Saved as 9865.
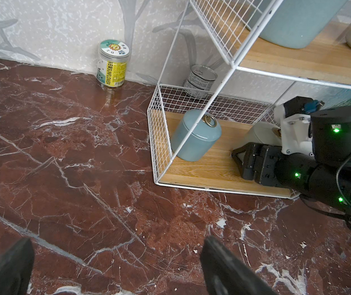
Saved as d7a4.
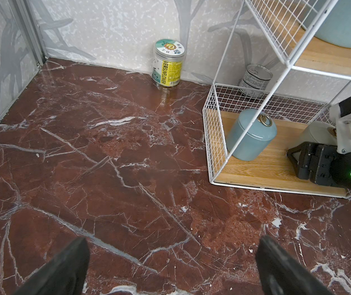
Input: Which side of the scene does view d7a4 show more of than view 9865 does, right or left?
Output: left
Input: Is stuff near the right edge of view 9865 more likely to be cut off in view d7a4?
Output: yes
